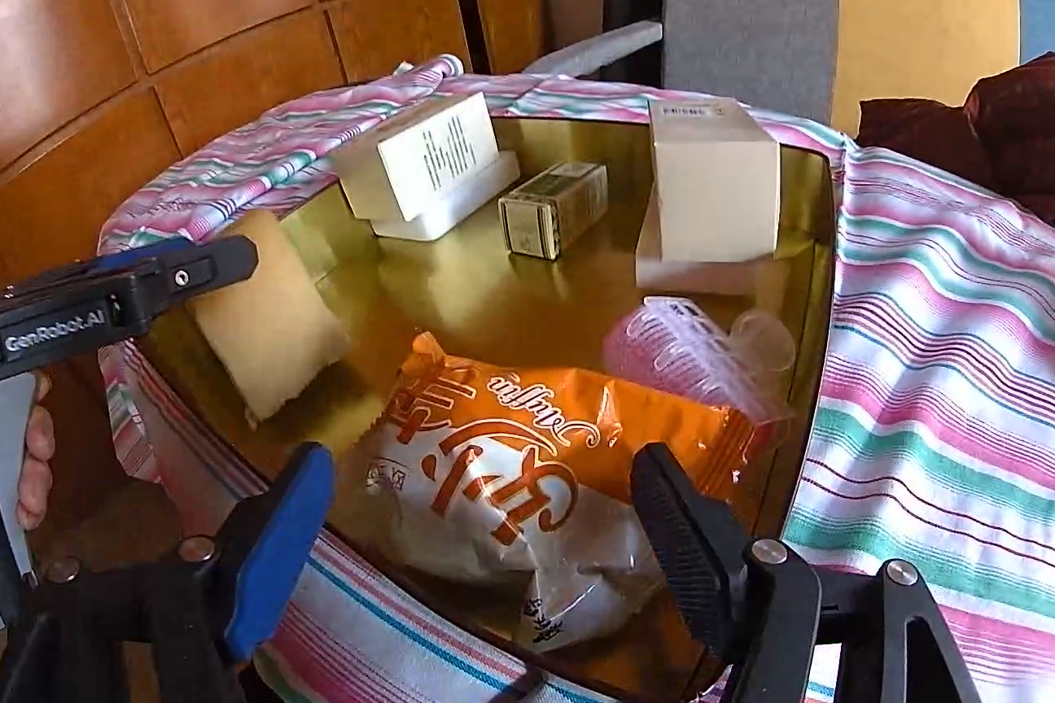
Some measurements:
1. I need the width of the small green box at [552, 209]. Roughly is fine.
0.04 meters
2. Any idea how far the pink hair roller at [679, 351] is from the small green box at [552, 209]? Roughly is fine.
0.12 meters
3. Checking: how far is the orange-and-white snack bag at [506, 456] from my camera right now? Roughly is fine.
0.12 meters
